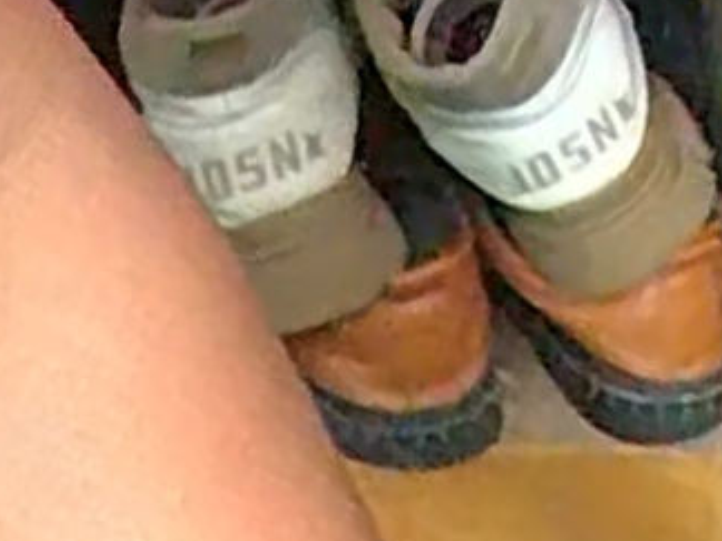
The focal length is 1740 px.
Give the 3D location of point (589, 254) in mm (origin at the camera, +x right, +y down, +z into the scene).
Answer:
(89, -6, 675)

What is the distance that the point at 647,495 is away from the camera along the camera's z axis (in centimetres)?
70.4

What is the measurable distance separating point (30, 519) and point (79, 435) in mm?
16

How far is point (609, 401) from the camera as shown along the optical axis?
0.698 metres

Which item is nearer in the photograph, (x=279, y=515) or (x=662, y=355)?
(x=279, y=515)

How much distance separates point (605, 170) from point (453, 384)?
103 mm

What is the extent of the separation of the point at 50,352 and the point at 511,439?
0.424 m

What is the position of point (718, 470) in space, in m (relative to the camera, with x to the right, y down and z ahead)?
(0.144, 0.081, 0.697)

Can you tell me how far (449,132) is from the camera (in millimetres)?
648

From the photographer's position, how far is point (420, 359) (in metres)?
0.674

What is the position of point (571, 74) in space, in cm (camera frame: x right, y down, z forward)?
(7.3, -6.8, 60.2)

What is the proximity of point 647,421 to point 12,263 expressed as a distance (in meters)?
0.439

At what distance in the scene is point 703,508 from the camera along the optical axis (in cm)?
70.7

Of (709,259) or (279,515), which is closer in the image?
(279,515)

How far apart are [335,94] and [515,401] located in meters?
0.153

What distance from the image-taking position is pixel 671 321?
26.57 inches

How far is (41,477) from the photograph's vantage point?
0.298 m

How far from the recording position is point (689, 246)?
0.659 metres

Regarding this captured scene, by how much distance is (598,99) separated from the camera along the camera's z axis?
24.59 inches

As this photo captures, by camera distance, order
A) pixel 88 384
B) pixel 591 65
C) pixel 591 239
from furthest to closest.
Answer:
pixel 591 239 > pixel 591 65 > pixel 88 384

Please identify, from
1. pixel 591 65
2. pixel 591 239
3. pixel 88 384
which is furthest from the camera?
pixel 591 239

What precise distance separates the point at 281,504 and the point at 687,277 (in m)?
0.383

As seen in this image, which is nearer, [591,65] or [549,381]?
[591,65]
